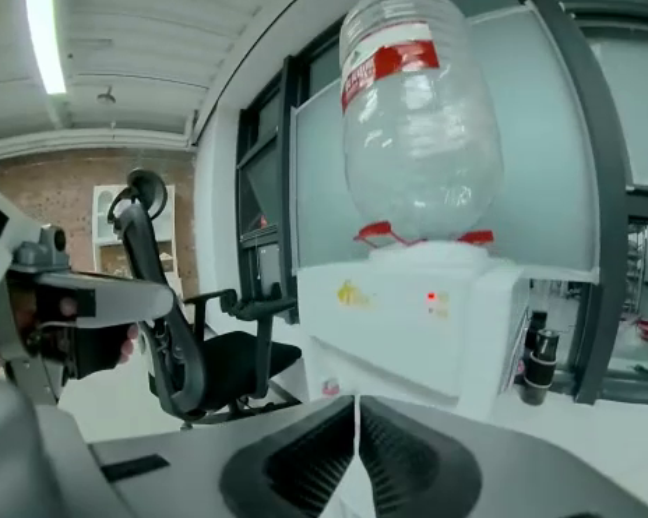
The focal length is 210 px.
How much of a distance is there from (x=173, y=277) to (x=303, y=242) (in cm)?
200.1

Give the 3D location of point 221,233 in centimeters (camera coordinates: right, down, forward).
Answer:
(-99.7, -25.6, 202.6)

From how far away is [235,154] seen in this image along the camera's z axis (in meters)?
2.067

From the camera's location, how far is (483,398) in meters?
0.104

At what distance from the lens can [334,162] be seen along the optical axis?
1161mm

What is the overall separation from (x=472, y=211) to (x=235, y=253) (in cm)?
216.1

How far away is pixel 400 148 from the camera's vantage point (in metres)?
0.221

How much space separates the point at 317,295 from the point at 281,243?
1203 millimetres

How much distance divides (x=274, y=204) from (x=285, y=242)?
38.3 cm

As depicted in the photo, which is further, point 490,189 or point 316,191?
point 316,191

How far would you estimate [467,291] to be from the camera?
12.0cm

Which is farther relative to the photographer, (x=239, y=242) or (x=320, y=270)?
(x=239, y=242)

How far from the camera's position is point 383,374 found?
0.222 metres

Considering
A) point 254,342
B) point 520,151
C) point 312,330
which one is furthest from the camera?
point 254,342

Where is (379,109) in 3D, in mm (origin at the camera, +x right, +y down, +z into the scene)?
(59, -183, 227)

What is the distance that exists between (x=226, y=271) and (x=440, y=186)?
7.078 feet

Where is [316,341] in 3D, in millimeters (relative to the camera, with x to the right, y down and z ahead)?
(-14, 125, 309)

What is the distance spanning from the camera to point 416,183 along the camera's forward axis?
22.1 centimetres

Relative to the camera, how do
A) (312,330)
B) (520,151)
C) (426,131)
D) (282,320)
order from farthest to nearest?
(282,320) > (520,151) > (312,330) > (426,131)

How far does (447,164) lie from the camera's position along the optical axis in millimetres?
200

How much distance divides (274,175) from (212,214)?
78.5 centimetres

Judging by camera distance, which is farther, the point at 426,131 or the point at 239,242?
the point at 239,242

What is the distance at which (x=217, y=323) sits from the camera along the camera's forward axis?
222.0cm
